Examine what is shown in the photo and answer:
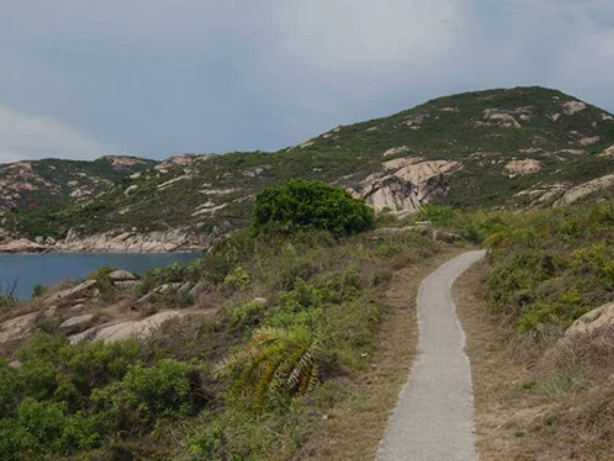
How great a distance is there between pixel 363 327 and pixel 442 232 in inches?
706

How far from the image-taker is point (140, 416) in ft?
27.4

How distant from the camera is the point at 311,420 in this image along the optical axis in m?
6.31

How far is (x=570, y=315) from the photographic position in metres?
8.32

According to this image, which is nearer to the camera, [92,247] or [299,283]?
[299,283]

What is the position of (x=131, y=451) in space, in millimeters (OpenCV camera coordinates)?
(-2820, 3557, 7525)

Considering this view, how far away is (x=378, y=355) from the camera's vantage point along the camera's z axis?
9.06 m

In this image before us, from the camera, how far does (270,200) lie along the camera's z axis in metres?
27.6

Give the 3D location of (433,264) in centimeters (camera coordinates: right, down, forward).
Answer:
(519, 141, 1946)

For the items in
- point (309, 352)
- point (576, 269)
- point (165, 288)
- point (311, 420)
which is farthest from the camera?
point (165, 288)

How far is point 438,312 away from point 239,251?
12062mm

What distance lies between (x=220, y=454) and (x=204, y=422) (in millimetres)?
1811

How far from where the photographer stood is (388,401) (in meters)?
6.55

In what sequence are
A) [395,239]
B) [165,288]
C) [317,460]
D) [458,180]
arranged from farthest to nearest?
[458,180] > [395,239] > [165,288] > [317,460]

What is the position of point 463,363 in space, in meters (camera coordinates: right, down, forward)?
(2.66, 2.28, 8.13)

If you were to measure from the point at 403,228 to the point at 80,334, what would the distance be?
1976 cm

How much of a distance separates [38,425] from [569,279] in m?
10.5

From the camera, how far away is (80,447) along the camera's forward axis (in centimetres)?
803

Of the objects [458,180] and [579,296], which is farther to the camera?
[458,180]

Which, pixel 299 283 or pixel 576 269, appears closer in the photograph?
pixel 576 269

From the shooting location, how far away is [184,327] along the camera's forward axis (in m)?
12.4

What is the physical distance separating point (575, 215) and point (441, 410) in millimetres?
12578

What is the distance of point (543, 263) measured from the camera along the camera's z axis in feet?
37.0
